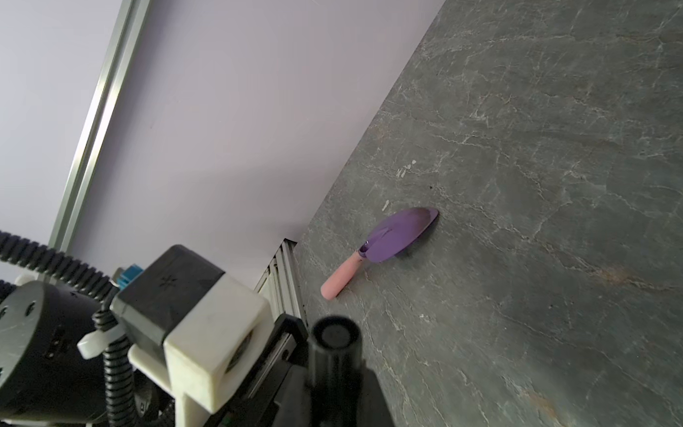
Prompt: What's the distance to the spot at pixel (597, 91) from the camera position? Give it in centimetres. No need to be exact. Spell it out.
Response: Twenty-eight centimetres.

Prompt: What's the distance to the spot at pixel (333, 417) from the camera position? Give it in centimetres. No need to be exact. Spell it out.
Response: Eight centimetres.

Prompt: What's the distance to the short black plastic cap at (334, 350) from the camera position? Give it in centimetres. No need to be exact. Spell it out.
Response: Eight centimetres.

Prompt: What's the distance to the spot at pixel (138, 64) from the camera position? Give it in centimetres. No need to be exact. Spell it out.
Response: Forty-eight centimetres.

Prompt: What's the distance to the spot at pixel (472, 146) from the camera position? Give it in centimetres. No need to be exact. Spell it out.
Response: Thirty-eight centimetres.

